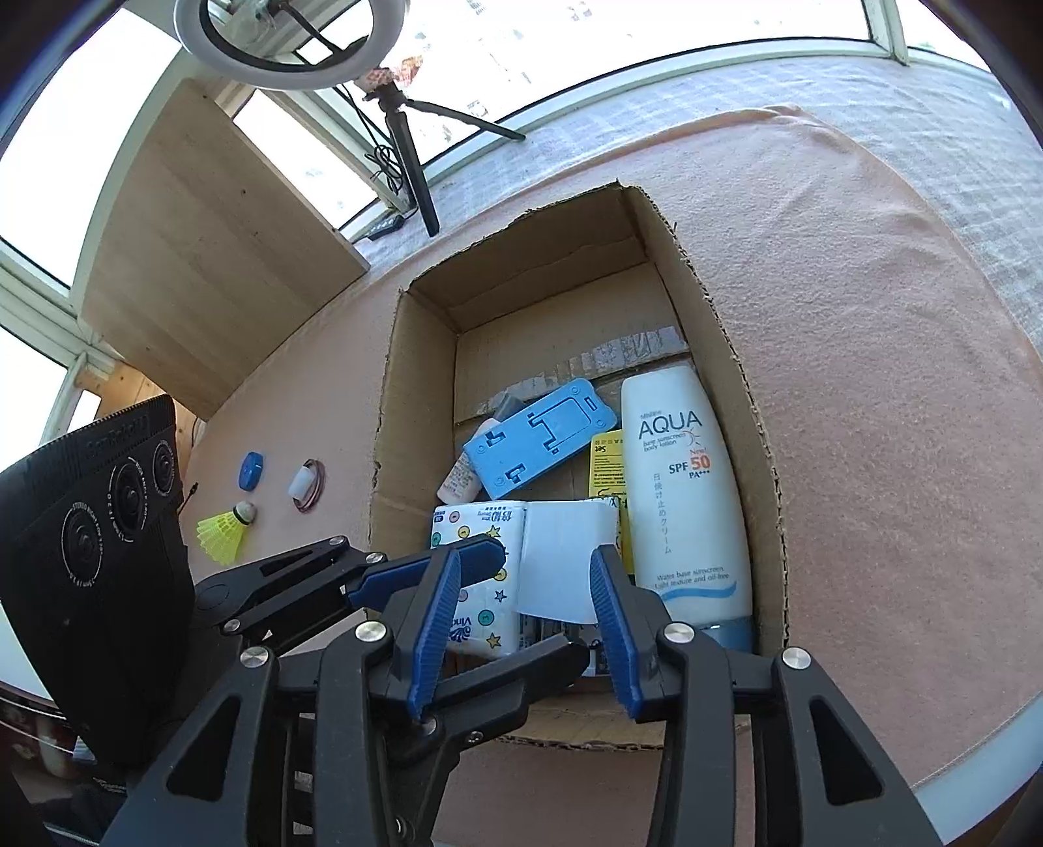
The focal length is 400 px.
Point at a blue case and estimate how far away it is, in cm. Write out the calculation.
Pixel: (559, 425)
Opposite edges: (477, 473), (600, 400)
Span in pixels = √((600 − 477)² + (473 − 400)²) = 143 px
True span ≈ 7.4 cm
Distance from the camera = focal length × true span ÷ span in pixels = 400 × 7.4 ÷ 143 = 20.7 cm
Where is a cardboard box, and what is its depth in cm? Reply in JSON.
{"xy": [588, 287], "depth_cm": 24.7}
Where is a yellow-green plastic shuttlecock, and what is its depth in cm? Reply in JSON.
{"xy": [219, 533], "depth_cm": 35.4}
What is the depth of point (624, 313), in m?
0.225
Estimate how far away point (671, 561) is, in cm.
13.9
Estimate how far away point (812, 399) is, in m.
0.160
